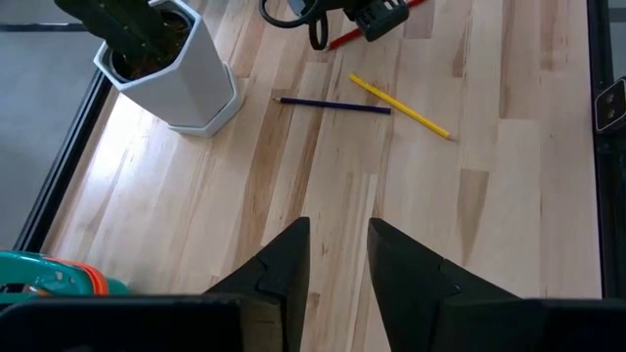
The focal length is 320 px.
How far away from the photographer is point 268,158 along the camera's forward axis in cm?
44.7

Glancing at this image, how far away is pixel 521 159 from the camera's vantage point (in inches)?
14.35

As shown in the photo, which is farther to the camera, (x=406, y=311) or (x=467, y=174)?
(x=467, y=174)

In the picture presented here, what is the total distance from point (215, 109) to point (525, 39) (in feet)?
1.407

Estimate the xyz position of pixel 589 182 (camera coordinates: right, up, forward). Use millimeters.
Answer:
(298, -4, 340)

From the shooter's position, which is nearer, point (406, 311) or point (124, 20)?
point (406, 311)

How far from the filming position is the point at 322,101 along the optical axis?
0.456 meters

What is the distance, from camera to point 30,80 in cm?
207.1

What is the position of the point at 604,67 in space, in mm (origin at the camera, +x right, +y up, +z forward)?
(345, 132, 373)

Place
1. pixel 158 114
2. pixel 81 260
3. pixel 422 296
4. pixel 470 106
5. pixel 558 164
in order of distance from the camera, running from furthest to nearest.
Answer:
pixel 81 260
pixel 158 114
pixel 470 106
pixel 558 164
pixel 422 296

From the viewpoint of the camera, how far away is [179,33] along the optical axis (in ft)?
1.288

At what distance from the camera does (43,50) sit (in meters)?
2.148

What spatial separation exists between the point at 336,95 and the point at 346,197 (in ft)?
0.497

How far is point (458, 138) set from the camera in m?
0.391

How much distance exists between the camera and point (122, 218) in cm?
47.4

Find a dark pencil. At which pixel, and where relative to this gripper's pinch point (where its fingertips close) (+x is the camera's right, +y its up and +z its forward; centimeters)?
[333,104], offset (1.5, 12.4, 33.7)

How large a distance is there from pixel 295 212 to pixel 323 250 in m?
0.061

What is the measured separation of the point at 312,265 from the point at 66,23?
2748mm
